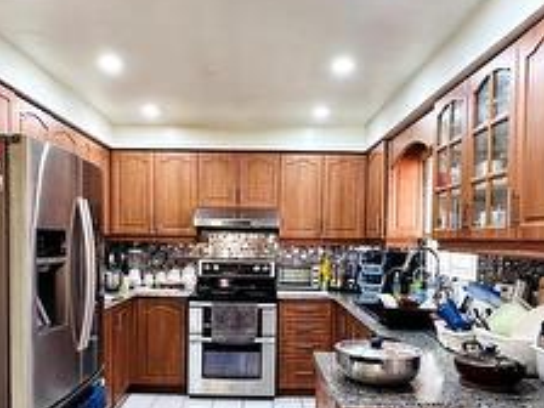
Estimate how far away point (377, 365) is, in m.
1.81
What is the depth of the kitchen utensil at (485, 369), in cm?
181.4
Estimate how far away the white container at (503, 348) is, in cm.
205.7
